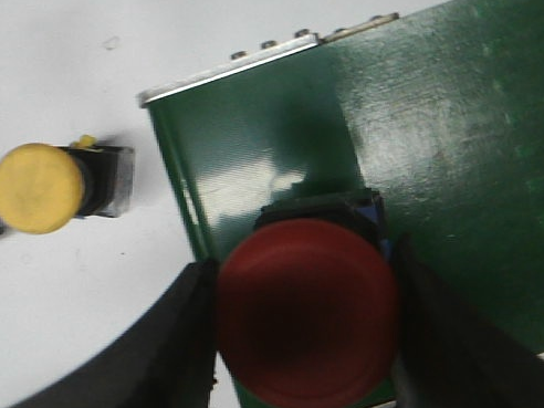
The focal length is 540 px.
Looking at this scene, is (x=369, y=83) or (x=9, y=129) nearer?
(x=369, y=83)

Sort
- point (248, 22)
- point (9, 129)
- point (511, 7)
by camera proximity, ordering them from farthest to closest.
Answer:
point (9, 129), point (248, 22), point (511, 7)

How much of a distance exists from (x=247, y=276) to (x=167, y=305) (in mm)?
18

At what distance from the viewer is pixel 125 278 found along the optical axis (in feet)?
1.019

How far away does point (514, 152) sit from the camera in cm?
21.5

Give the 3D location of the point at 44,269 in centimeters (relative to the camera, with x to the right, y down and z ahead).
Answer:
(-12.7, 3.6, 31.6)

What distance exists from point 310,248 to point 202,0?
0.220 metres

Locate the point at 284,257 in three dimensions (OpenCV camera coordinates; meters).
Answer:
(0.003, 0.011, 0.112)

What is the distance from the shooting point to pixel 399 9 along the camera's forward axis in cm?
27.8

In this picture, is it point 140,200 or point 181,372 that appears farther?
point 140,200

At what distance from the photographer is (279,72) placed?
22.2 centimetres

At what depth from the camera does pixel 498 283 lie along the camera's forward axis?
0.724ft

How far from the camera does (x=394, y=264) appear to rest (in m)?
0.127

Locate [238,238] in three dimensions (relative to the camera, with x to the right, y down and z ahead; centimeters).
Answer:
(-1.4, 1.4, 23.2)

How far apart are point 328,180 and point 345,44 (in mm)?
56

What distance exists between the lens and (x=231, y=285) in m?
0.115

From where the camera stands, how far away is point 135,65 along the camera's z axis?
11.74 inches

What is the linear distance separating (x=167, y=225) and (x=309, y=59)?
0.133 m

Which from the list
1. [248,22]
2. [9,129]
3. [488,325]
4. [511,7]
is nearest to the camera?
[488,325]

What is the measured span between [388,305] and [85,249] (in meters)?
0.238

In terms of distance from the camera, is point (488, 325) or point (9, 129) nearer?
point (488, 325)

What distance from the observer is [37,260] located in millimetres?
316
